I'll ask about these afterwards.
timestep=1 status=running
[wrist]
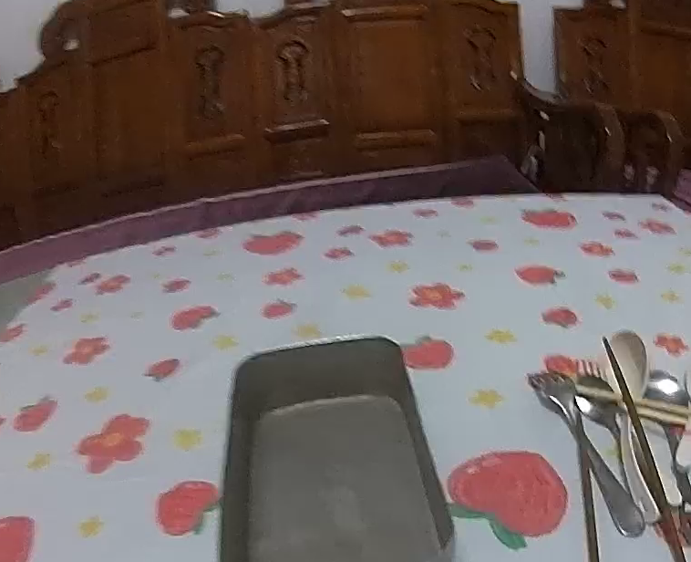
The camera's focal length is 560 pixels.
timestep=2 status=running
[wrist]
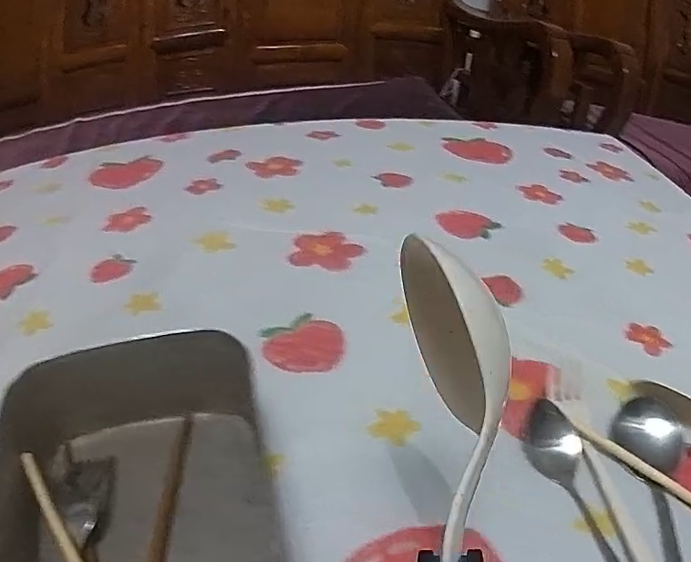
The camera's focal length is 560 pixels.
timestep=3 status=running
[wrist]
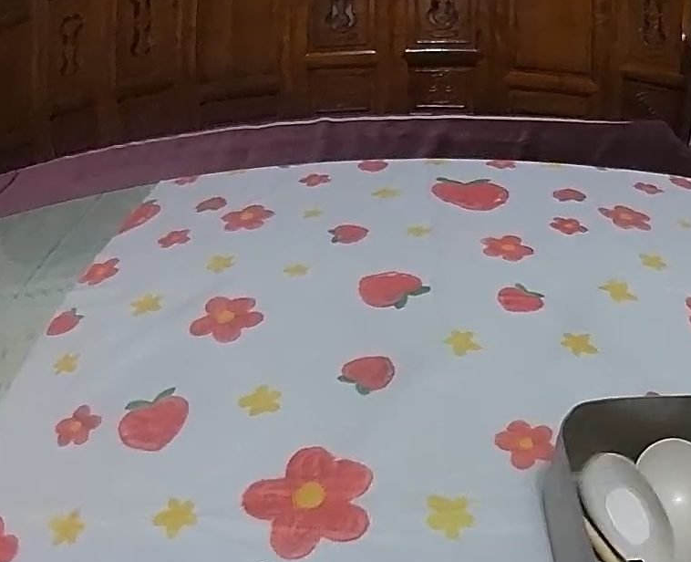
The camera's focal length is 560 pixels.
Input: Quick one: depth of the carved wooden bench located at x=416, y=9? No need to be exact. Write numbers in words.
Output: One thousand one hundred seventy-six millimetres
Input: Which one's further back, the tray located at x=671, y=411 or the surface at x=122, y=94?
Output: The surface at x=122, y=94
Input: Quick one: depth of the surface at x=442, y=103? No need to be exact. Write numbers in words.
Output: One thousand two hundred thirty millimetres
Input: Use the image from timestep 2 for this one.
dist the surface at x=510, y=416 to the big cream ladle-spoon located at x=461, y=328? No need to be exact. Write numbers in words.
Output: One hundred fifty-three millimetres
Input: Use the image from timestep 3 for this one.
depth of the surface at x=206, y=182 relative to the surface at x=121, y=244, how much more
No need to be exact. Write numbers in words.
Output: One hundred seven millimetres
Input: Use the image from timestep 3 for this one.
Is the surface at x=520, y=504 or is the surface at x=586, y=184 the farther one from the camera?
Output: The surface at x=586, y=184
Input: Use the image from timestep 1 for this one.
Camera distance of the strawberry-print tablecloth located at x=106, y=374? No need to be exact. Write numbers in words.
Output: Five hundred twenty-seven millimetres
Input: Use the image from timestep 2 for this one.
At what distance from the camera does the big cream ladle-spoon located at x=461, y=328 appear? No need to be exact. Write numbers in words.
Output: One hundred fifty-five millimetres
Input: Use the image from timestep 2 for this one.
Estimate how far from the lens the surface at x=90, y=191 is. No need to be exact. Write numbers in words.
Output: Five hundred twenty-seven millimetres
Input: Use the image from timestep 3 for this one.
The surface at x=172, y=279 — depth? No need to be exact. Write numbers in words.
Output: Four hundred eighty-four millimetres
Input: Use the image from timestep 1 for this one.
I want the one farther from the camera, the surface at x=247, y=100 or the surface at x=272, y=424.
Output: The surface at x=247, y=100
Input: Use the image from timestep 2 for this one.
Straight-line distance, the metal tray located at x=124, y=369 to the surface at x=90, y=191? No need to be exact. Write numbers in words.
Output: Three hundred thirty-eight millimetres
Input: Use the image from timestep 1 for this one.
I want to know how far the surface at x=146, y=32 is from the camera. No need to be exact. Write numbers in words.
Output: One thousand three hundred seventy-eight millimetres
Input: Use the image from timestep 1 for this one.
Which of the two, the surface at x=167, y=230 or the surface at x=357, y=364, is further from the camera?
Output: The surface at x=167, y=230
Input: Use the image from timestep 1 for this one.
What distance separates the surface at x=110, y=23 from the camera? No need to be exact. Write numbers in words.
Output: One thousand three hundred sixty-four millimetres
